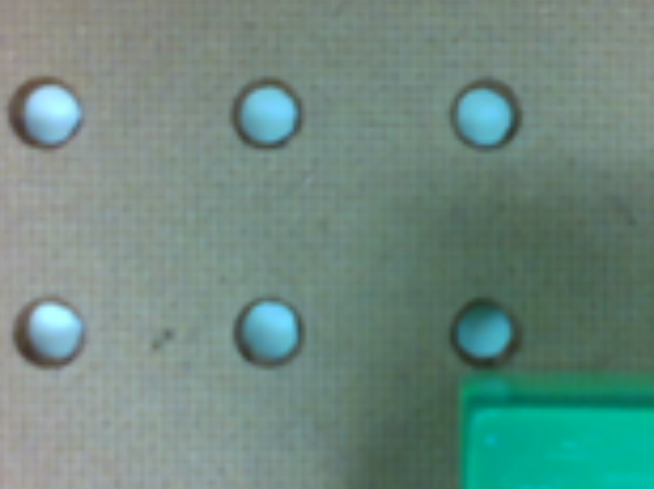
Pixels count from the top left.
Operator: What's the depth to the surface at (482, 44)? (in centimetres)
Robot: 14.9 cm.
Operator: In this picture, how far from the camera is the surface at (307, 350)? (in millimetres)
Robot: 152 mm.
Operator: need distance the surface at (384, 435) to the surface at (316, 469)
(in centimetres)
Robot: 0.9 cm.
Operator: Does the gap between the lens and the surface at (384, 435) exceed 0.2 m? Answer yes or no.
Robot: No.
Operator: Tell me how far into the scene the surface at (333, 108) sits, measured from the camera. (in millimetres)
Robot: 151 mm.
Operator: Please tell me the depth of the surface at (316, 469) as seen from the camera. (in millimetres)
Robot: 152 mm.
